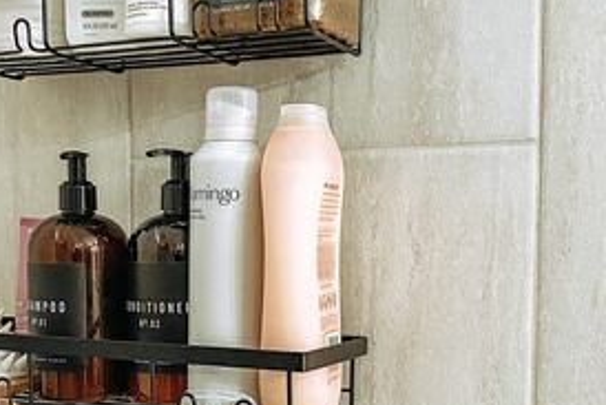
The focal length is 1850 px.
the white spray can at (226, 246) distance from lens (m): 1.231
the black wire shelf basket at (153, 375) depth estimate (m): 1.263
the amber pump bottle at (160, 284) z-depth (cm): 127.3
